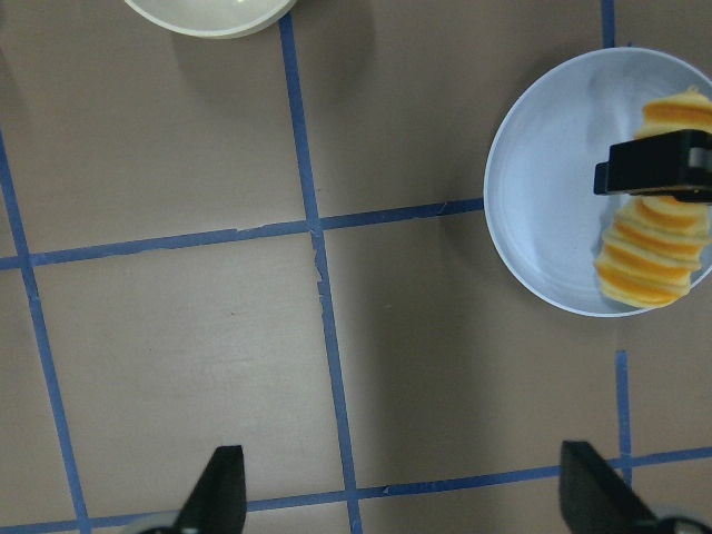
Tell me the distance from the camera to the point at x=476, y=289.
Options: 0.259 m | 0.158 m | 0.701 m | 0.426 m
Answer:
0.426 m
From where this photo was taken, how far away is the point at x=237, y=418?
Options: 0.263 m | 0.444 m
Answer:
0.444 m
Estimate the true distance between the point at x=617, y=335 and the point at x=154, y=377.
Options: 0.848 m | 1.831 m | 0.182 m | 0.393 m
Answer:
0.393 m
